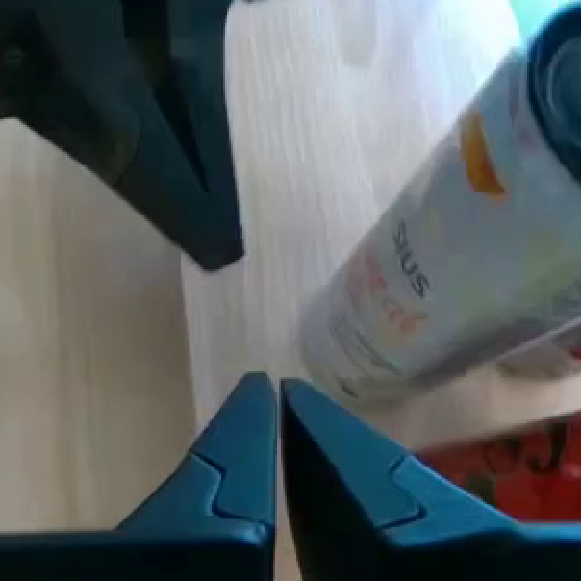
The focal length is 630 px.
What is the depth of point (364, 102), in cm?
30.5
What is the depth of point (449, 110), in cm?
31.3
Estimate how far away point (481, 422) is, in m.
0.26
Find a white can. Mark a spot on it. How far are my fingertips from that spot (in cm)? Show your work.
Where the fingertips would meet: pixel (290, 400), depth ≈ 10.9 cm
White can: pixel (520, 241), depth ≈ 13.8 cm
Forward = object depth − fingertip depth = 13.8 − 10.9 = 2.9 cm
Right of the fingertips ≈ 5.4 cm
Down from the fingertips ≈ -3.0 cm
Straight-line distance = √(forward² + right² + down²) = √(2.9² + 5.4² + (-3.0)²) = 6.8 cm
